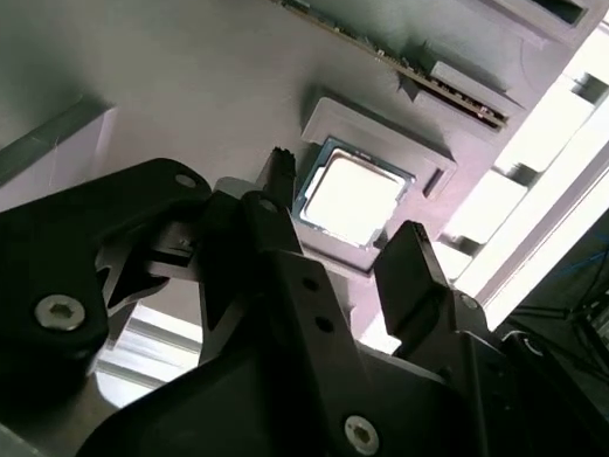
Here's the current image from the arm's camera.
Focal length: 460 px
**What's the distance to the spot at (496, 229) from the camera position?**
Depth: 0.207 metres.

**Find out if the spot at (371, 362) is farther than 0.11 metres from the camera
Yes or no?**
No

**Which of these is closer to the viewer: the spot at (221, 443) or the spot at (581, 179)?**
It looks like the spot at (221, 443) is nearer.

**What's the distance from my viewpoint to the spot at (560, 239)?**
It's about 0.208 metres away.

